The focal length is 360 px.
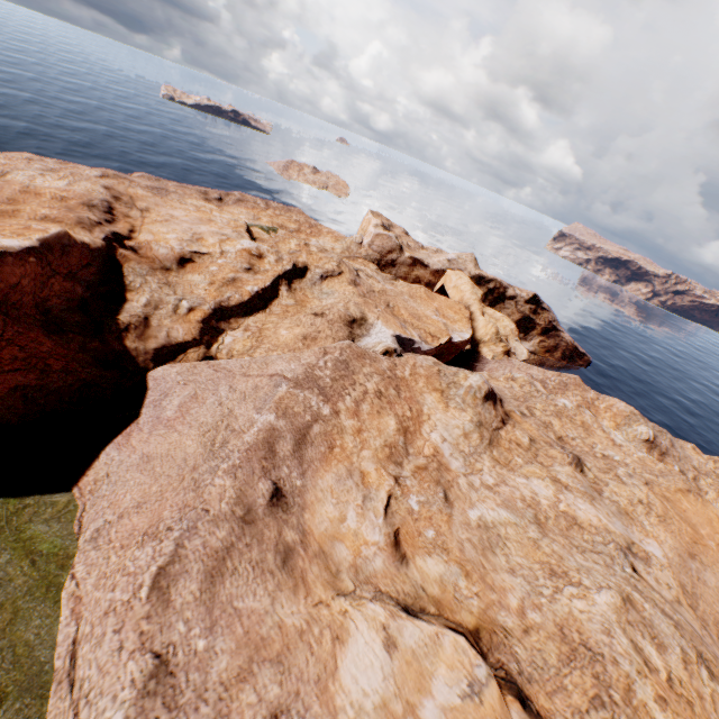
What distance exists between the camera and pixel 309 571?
14523mm

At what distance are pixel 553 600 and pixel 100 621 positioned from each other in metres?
17.9

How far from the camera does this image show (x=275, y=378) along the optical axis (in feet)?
72.6

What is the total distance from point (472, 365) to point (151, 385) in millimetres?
38900

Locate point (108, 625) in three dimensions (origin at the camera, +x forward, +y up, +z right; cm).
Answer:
(1100, -813, -768)

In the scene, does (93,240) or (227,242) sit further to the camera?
(227,242)

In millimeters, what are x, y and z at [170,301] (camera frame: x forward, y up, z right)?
(27188, 4375, -14316)

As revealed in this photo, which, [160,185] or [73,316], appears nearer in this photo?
[73,316]

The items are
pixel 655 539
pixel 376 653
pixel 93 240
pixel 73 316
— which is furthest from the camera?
pixel 93 240

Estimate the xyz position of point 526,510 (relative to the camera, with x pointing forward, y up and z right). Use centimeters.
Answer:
(2167, -911, 1006)

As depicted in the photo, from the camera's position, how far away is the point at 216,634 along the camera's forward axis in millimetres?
11516

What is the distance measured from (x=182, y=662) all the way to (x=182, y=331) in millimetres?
20311

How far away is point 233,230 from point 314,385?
91.9ft

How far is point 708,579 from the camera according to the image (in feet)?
72.1

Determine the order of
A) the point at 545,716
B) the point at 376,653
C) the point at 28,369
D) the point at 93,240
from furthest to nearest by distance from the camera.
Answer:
the point at 93,240 > the point at 28,369 > the point at 545,716 > the point at 376,653

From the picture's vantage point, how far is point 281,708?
10.6 meters

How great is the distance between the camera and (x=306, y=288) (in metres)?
38.4

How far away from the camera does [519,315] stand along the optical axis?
68.0 m

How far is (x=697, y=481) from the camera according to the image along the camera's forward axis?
40.6 metres

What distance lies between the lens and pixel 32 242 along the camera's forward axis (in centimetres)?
1866

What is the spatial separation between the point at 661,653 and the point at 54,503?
1032 inches

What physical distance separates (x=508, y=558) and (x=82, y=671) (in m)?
17.8

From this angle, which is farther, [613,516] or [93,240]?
[93,240]
